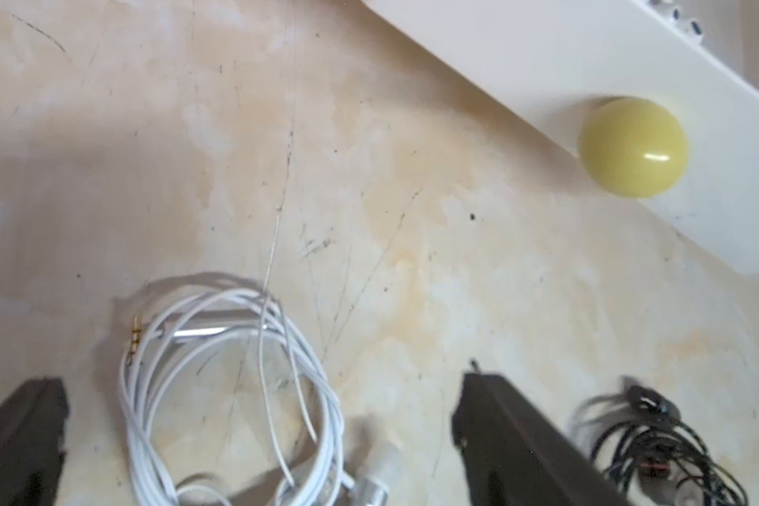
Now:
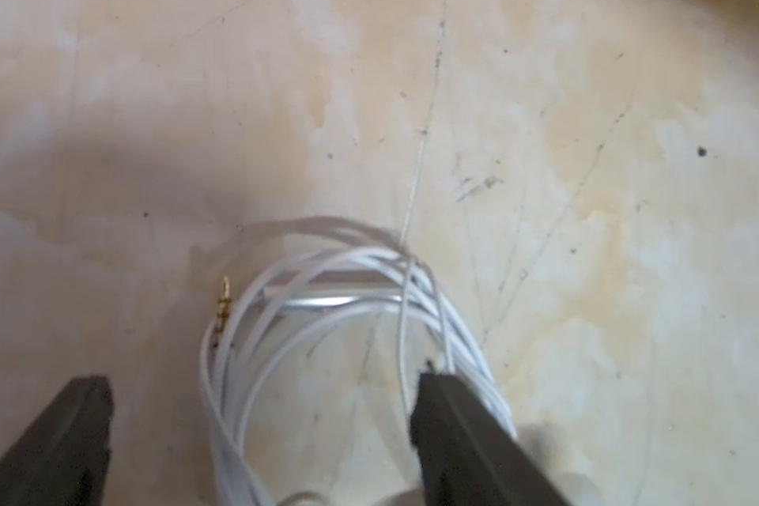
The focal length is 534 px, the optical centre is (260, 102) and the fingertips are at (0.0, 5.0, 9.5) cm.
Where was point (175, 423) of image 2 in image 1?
[99, 428]
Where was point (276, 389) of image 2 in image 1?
[174, 399]
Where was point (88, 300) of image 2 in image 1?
[35, 339]
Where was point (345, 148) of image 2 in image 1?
[223, 222]
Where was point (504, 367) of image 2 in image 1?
[339, 375]
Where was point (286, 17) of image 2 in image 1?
[181, 132]
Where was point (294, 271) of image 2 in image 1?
[183, 310]
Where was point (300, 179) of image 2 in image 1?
[191, 246]
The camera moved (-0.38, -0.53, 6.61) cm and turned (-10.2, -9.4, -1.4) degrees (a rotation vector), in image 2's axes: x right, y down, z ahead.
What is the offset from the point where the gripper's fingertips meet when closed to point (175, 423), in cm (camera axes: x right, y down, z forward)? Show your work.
In image 1: (99, 428)
Lens distortion: small
Without the rotation = (99, 428) rotated by (10.2, 9.4, 1.4) degrees = (194, 298)
Parallax in y = 298 - 423 = -125 px
Pixels from centre = 298 - 102 = 196 px
Depth = (focal length * move down - pixels from centre * move ahead) / parallax = (534 * (-0.53) - 196 * 6.61) / (-125) = (-283.02 - 1295.56) / (-125) = -1578.58 / (-125) = 12.6 cm
Right of the camera ≈ -2.0 cm
Down from the camera ≈ 7.1 cm
Offset = (right, down, depth) - fingertips = (-2.0, 7.1, 12.6) - (0.0, 5.0, 9.5) = (-2.0, 2.1, 3.1) cm
Between the fingers? no
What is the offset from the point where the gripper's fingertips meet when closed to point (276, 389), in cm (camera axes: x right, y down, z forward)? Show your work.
In image 1: (174, 399)
Lens distortion: small
Without the rotation = (174, 399) rotated by (10.2, 9.4, 1.4) degrees = (260, 281)
Parallax in y = 281 - 389 = -108 px
Pixels from centre = 281 - 102 = 179 px
Depth = (focal length * move down - pixels from centre * move ahead) / parallax = (534 * (-0.53) - 179 * 6.61) / (-108) = (-283.02 - 1183.19) / (-108) = -1466.21 / (-108) = 13.6 cm
Right of the camera ≈ 0.4 cm
Down from the camera ≈ 6.9 cm
Offset = (right, down, depth) - fingertips = (0.4, 6.9, 13.6) - (0.0, 5.0, 9.5) = (0.4, 1.9, 4.1) cm
Between the fingers? no
